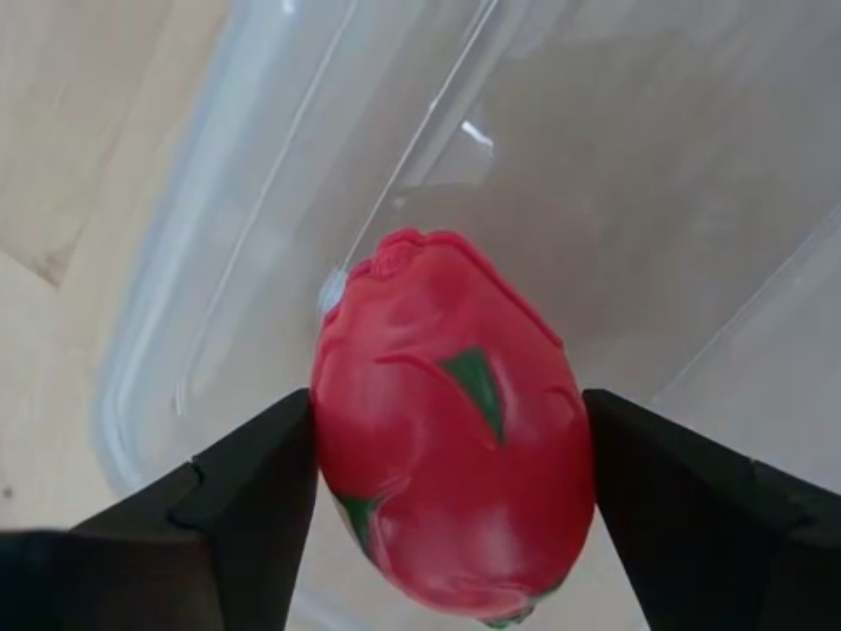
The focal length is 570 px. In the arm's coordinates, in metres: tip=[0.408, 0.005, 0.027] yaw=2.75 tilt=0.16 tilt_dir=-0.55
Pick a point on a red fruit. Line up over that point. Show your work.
Red fruit: at (454, 440)
Going straight down, the gripper lands at: (458, 420)
Offset right in the image ≈ 0.001 m
Offset up in the image ≈ 0.009 m (measured parallel to the ground, though from here the point appears below the landing spot)
Image right, in the arm's axes = (cos(yaw), sin(yaw)) = (cos(2.75), sin(2.75)) = (-0.924, 0.382)
Image up, in the arm's axes = (-sin(yaw), cos(yaw)) = (-0.382, -0.924)
Move = offset right · image right + offset up · image up = 0.001 · (-0.924, 0.382) + 0.009 · (-0.382, -0.924) = (-0.004, -0.008) m
Target = tip + move = (0.408, 0.005) + (-0.004, -0.008) = (0.404, -0.003) m
Distance to move = √((-0.004)² + (-0.008)²) = 0.009 m
Lined up before moving (within 0.02 m)? 0.009 < 0.02, so yes
